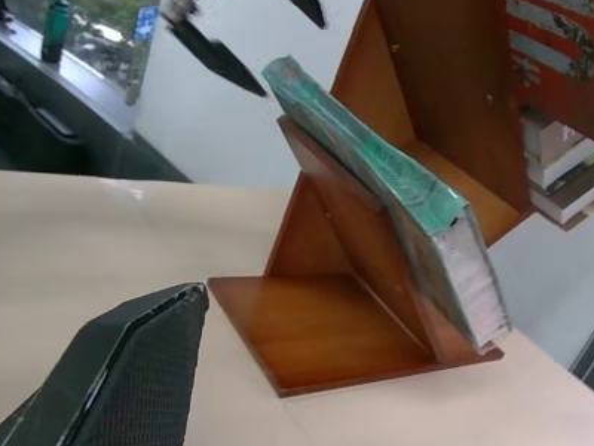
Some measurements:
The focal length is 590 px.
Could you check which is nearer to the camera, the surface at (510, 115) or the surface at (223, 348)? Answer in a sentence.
In the comparison between the surface at (510, 115) and the surface at (223, 348), the closer to the camera is the surface at (510, 115).

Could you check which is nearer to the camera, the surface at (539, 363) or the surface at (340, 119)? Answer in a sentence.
In the comparison between the surface at (539, 363) and the surface at (340, 119), the closer to the camera is the surface at (340, 119).

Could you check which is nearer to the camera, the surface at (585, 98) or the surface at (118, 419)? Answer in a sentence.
In the comparison between the surface at (585, 98) and the surface at (118, 419), the closer to the camera is the surface at (118, 419).

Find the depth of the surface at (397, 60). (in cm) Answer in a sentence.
The camera's distance to the surface at (397, 60) comes out to 53.0 cm.

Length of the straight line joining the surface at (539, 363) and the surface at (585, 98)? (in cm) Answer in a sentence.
The vector from the surface at (539, 363) to the surface at (585, 98) has a length of 37.4 cm.

